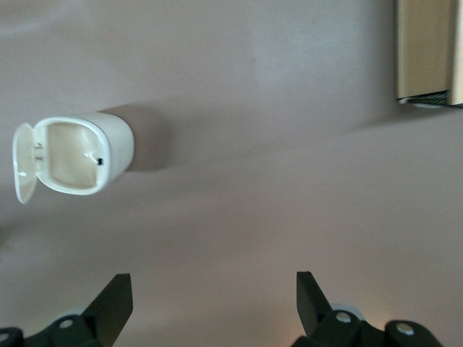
Question: In the eye-in-hand camera, how far vertically is the lid from the gripper's approach line (cm)?
Answer: Up by 2.9 cm

Question: Which direction, left or right, aligns the end effector with the lid?
Answer: Left

Question: Along the gripper's pointing direction, would the lid lie beyond a 20 cm advance?
Answer: Yes

